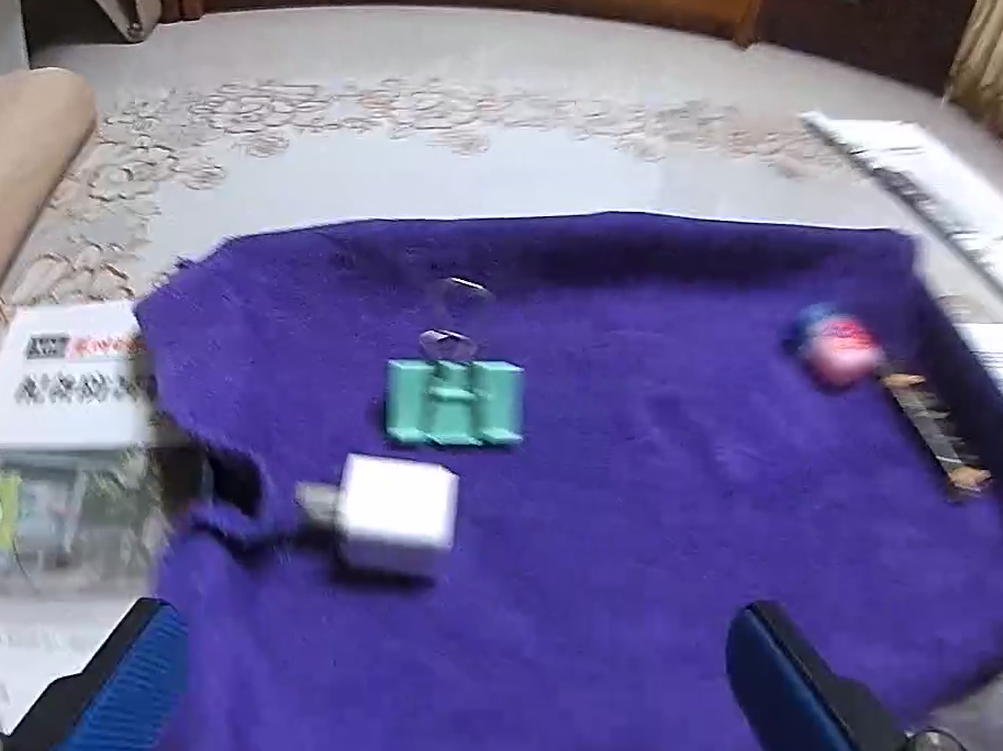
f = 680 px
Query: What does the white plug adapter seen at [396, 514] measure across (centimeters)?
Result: 4.3 cm or so.
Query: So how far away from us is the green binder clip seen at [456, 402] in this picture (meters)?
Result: Close to 0.221 m.
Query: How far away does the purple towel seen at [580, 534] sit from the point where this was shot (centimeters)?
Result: Somewhere near 20.8 cm.
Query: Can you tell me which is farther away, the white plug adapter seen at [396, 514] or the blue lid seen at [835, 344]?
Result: That would be the blue lid.
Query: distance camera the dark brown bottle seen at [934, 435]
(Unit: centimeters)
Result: 24.0 cm.
